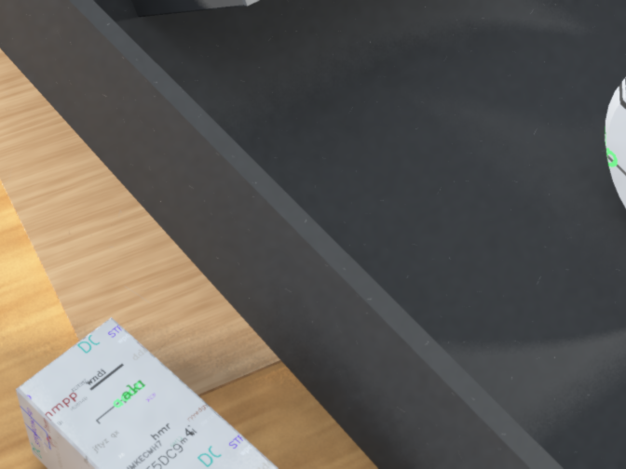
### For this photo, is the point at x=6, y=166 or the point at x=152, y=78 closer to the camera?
the point at x=152, y=78

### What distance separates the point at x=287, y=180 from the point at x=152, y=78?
8.9 cm

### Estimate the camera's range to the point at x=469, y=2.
52.3 cm

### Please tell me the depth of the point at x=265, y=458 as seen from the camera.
33.0 cm

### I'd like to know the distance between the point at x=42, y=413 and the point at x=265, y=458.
6.7 cm

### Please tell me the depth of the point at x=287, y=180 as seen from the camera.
44.8 cm

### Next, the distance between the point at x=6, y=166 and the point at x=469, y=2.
22.2 cm

